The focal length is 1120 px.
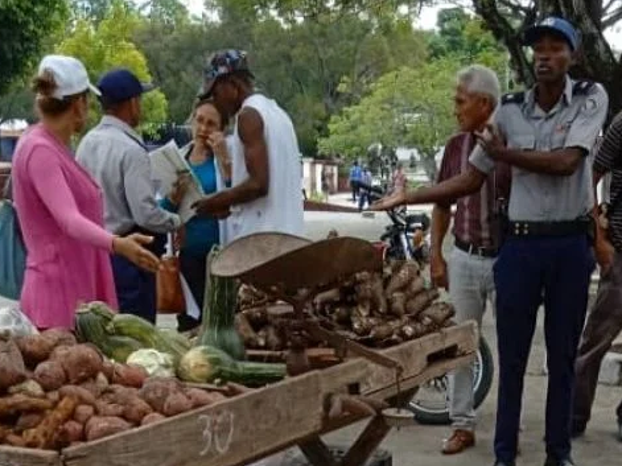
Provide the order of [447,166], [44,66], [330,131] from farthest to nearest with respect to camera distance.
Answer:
[330,131]
[447,166]
[44,66]

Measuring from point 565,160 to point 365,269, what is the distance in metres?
1.48

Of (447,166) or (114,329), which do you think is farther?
(447,166)

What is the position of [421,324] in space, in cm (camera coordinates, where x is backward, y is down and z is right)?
(-399, 33, 40)

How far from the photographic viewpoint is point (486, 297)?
232 inches

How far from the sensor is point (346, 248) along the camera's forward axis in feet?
10.9

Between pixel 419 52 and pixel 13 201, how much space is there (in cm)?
5278

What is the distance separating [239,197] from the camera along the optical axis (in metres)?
4.63

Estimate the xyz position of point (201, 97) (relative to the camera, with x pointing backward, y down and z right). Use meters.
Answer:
(-5.09, -0.61, -0.49)

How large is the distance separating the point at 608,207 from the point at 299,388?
11.1 feet

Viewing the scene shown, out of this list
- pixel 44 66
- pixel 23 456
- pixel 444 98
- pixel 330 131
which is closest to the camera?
pixel 23 456

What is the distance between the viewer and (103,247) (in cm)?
381

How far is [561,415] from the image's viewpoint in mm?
5105

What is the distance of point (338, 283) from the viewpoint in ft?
12.8

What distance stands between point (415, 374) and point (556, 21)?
1906mm

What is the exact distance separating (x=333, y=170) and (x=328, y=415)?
170 feet

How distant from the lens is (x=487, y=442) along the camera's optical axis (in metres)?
6.02

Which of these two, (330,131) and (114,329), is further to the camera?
(330,131)

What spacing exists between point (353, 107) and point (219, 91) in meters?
45.8

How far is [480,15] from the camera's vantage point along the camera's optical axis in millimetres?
14825

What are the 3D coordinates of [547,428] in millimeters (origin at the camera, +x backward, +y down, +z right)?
(-5192, 923, 1113)

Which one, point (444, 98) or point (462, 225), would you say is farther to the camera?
point (444, 98)

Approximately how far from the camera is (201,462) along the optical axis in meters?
2.58
